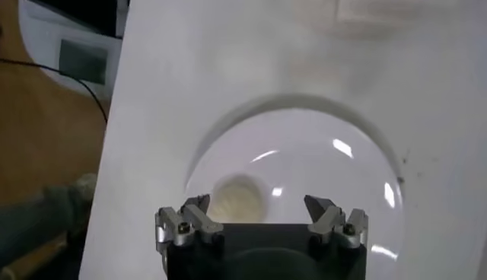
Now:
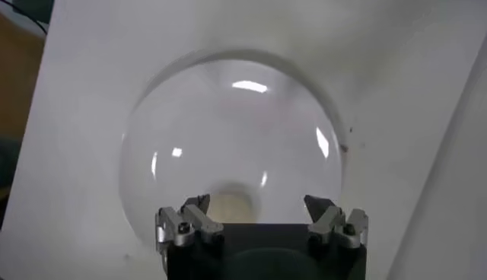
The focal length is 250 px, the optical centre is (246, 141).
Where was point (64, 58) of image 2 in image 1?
[128, 120]
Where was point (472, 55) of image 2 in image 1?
out of view
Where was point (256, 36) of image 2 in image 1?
[302, 80]
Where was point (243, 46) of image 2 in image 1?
[290, 91]
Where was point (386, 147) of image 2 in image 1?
[445, 174]
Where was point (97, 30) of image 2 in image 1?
[155, 91]
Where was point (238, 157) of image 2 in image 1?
[295, 197]
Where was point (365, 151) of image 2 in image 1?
[422, 181]
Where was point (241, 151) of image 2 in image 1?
[297, 191]
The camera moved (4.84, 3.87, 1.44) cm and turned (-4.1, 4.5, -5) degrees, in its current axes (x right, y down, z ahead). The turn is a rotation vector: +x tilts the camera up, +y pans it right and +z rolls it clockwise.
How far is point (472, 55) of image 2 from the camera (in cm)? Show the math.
In image 1: out of view, so can't triangulate
Depth by eye ≈ 37.3 cm
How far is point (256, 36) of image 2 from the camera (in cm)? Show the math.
In image 1: (302, 80)
Lens distortion: small
Corrected for the turn = (302, 80) rotated by (4.1, -4.5, 5) degrees = (288, 66)
Disparity in x = 288 − 256 = 32 px
Pixels from centre = 288 − 246 = 42 px
Depth = (focal length × move right − pixels from centre × move ahead) / disparity = (250 × 4.84 − 42 × 1.44) / 32 = (1210 − 60.48) / 32 = 1149.52 / 32 = 35.9 cm
